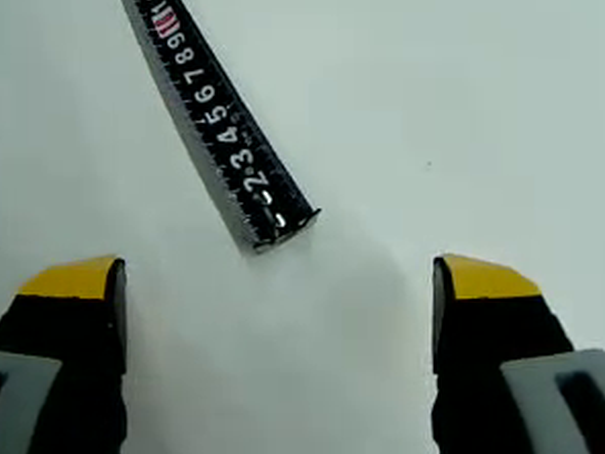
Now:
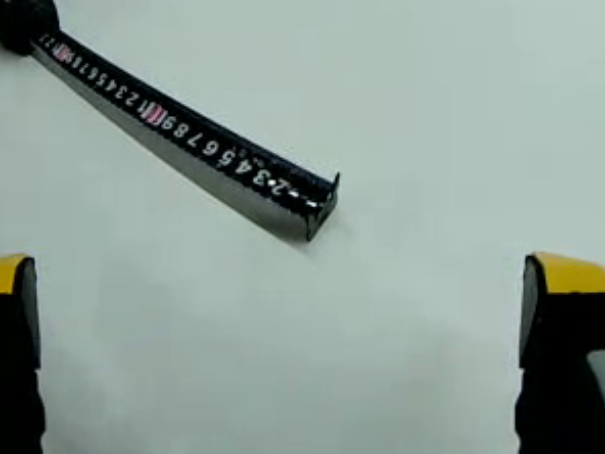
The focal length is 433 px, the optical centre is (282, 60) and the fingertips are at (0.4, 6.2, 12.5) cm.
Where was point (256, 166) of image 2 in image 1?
[242, 142]
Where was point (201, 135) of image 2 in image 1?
[201, 72]
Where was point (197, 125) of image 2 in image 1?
[202, 57]
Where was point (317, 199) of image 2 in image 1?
[289, 217]
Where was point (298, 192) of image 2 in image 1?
[272, 197]
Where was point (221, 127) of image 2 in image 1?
[224, 74]
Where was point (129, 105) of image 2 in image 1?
out of view
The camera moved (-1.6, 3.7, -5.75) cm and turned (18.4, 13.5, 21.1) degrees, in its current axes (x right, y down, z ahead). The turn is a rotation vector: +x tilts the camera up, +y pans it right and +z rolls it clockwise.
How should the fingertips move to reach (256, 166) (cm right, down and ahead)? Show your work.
In image 1: (242, 142)
Lens distortion: small
Corrected for the turn = (242, 142) rotated by (-18.4, -13.5, -21.1) degrees = (192, 338)
Disparity in y = 338 - 166 = 172 px
Pixels from centre = 338 - 60 = 278 px
Depth = (focal length × move down - pixels from centre × move ahead) / disparity = (433 × 3.7 - 278 × (-5.75)) / 172 = (1602.1 - (-1598.5)) / 172 = 3200.6 / 172 = 18.6 cm
Right of the camera = (x - centre x) × depth / focal length = (256 - 282) × 18.6 / 433 = -1.1 cm
Down from the camera = (y - centre y) × depth / focal length = (166 - 60) × 18.6 / 433 = 4.6 cm
From the fingertips = (right, down, depth) - fingertips = (-1.1, 4.6, 18.6) - (0.4, 6.2, 12.5) = (-1.5, -1.6, 6.1) cm
If I closed now, would that point be between the fingertips? no
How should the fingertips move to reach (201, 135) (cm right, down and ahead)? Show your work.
In image 1: (201, 72)
Lens distortion: small
Corrected for the turn = (201, 72) rotated by (-18.4, -13.5, -21.1) degrees = (119, 276)
Disparity in y = 276 - 135 = 141 px
Pixels from centre = 276 - 60 = 216 px
Depth = (focal length × move down - pixels from centre × move ahead) / disparity = (433 × 3.7 - 216 × (-5.75)) / 141 = (1602.1 - (-1242)) / 141 = 2844.1 / 141 = 20.2 cm
Right of the camera ≈ -3.9 cm
Down from the camera ≈ 3.6 cm
From the fingertips = (right, down, depth) - fingertips = (-3.9, 3.6, 20.2) - (0.4, 6.2, 12.5) = (-4.3, -2.6, 7.7) cm
If I closed now, would that point be between the fingertips? no
